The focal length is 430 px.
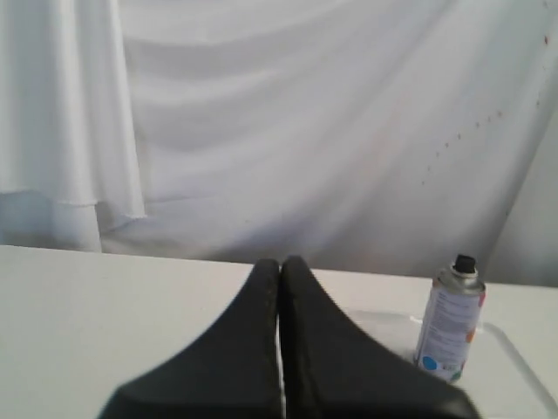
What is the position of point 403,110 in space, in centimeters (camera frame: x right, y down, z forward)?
(23.9, -15.1, 81.9)

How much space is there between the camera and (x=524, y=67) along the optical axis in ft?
2.636

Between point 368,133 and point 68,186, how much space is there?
0.566 m

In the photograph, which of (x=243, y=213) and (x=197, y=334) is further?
(x=243, y=213)

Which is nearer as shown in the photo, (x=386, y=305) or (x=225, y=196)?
(x=386, y=305)

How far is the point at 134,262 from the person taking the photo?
2.440ft

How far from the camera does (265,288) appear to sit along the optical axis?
0.104 meters

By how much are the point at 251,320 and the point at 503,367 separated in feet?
1.997

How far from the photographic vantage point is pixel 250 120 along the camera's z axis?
82.5 centimetres

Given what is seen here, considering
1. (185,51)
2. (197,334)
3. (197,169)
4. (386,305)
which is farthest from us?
(197,169)

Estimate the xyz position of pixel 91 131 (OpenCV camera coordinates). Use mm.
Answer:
(-338, -107, 787)

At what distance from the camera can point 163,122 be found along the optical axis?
2.700ft

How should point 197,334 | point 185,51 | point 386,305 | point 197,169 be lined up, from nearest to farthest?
1. point 197,334
2. point 386,305
3. point 185,51
4. point 197,169

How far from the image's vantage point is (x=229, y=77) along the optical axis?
0.795 metres

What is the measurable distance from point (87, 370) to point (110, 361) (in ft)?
0.086

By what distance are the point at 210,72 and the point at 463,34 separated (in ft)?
1.503

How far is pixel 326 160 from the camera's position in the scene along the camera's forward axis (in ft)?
2.773

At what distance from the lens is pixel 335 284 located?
731 mm

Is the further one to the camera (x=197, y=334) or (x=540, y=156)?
(x=540, y=156)

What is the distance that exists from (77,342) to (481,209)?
77.7cm

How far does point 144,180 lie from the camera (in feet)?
2.831

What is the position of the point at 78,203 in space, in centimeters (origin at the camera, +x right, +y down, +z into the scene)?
(-36.9, 2.6, 80.2)

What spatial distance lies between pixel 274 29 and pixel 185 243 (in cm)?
46.3
